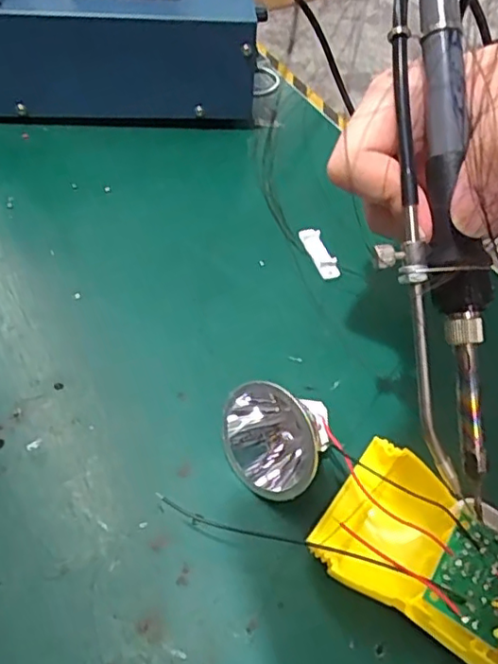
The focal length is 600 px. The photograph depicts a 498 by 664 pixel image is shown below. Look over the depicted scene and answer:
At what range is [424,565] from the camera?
0.214 meters

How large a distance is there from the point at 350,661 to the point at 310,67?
2141 mm

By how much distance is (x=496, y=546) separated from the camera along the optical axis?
199 mm

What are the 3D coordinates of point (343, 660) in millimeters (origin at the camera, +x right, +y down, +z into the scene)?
(31, 107, 200)

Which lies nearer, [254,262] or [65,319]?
[65,319]

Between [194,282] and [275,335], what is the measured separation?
52 mm

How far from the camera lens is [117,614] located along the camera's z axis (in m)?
0.206

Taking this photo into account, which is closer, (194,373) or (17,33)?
(194,373)

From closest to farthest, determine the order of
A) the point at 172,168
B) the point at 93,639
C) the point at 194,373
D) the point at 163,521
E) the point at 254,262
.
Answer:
the point at 93,639, the point at 163,521, the point at 194,373, the point at 254,262, the point at 172,168

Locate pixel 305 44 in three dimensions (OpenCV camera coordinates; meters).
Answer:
(0.195, -0.989, 2.011)

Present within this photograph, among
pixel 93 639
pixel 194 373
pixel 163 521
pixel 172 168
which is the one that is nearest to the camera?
pixel 93 639

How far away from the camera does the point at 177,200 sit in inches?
13.58

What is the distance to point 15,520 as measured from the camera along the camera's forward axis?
22.3cm

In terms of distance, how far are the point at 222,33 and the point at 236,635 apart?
1.021ft

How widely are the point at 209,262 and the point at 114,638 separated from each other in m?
0.176

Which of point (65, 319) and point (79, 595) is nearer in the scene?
point (79, 595)

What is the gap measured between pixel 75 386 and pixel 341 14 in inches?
101.62

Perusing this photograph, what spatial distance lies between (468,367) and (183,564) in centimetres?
12.1

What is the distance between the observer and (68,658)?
198mm

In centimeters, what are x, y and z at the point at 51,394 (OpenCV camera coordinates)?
(-8.2, 2.6, 25.6)

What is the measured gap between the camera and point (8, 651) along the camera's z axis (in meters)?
0.198

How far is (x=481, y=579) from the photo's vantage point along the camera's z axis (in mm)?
193

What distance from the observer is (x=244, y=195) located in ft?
1.153
